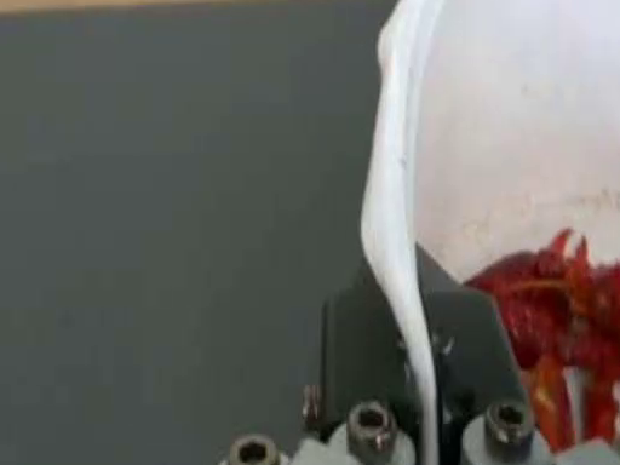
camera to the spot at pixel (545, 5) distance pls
7.5 inches
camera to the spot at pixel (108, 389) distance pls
8.0 inches
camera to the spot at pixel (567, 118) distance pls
8.2 inches
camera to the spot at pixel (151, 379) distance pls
8.1 inches
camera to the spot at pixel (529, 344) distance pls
7.5 inches
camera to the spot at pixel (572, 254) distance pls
8.3 inches
